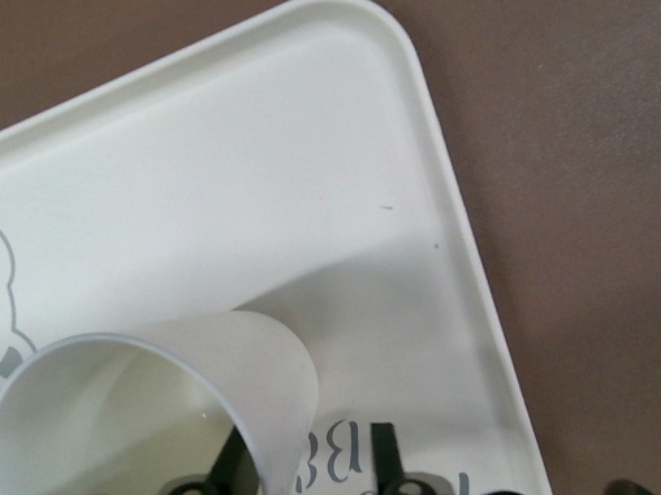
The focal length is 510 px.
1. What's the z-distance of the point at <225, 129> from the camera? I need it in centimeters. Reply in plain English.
That's 19.1 centimetres.
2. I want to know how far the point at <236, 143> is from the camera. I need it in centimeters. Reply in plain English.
Depth: 19.1 centimetres.
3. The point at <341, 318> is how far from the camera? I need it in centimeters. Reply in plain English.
Roughly 18.7 centimetres from the viewpoint.
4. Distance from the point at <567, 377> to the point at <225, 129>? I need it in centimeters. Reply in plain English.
About 15.3 centimetres.
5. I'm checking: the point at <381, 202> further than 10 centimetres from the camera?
Yep
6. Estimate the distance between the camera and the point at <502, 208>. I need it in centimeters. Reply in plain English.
I'd say 17.3 centimetres.
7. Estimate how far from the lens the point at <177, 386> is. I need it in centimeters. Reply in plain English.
The point at <177, 386> sits about 19.3 centimetres away.
